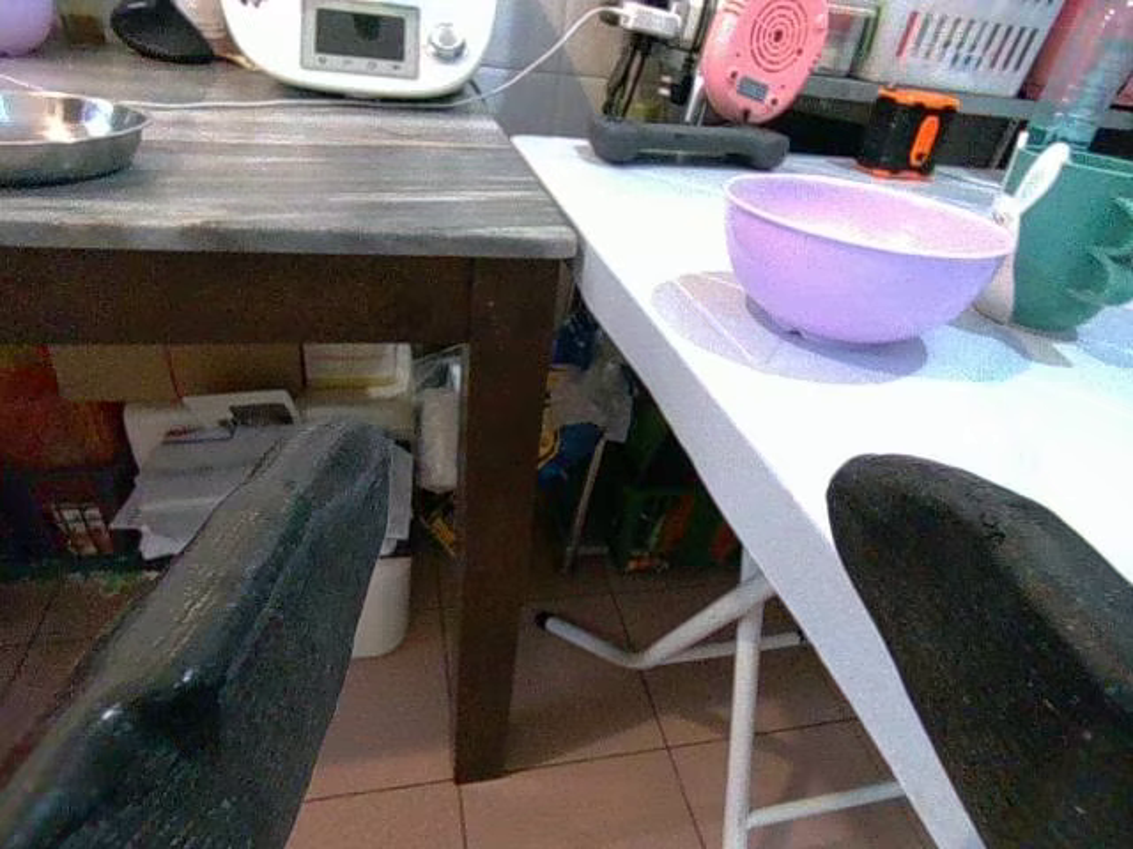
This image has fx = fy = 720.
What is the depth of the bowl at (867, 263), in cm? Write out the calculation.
Actual size ≈ 12.3 cm
Opposite edges: (728, 243), (989, 282)
Size in pixels = √((989 − 728)² + (282 − 243)²) = 264 px
Distance = focal length × actual size / size in pixels = 720 × 12.3 / 264 = 33.5 cm
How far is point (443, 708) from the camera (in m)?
0.990
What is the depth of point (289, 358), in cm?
102.9
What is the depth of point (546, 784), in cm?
91.8
